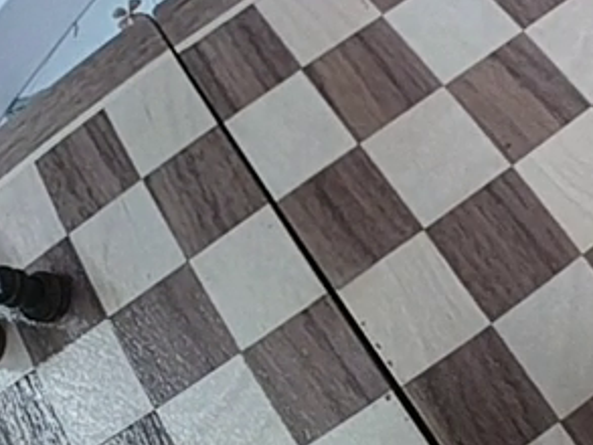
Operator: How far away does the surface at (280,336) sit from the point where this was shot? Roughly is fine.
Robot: It's roughly 18 centimetres from the lens.
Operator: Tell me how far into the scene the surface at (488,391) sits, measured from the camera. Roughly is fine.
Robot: Looks like 16 centimetres.
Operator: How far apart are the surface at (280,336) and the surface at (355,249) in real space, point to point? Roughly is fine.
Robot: I get 3 centimetres.
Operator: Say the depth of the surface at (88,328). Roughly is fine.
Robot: Roughly 20 centimetres.
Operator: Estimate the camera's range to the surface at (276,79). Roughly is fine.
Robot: Looks like 20 centimetres.
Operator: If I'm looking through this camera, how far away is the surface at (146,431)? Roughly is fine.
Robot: Estimated at 18 centimetres.
